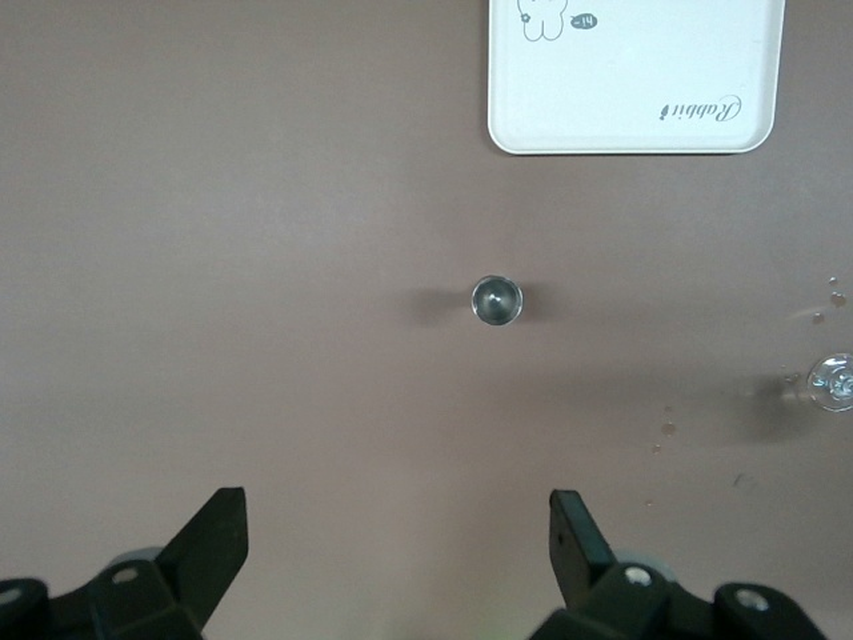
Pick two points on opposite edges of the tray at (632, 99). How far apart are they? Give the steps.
Actual size ≈ 31.2 cm
Opposite edges: (488, 77), (777, 77)
Size in pixels = 777 − 488 = 289 px
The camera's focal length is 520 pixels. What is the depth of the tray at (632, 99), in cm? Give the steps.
Distance = focal length × actual size ÷ size in pixels = 520 × 31.2 ÷ 289 = 56.1 cm
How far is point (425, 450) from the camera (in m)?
0.634
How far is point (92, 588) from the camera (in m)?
0.103
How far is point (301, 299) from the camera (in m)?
0.612
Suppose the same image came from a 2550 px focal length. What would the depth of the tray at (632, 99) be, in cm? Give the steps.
Distance = focal length × actual size ÷ size in pixels = 2550 × 31.2 ÷ 289 = 275.3 cm
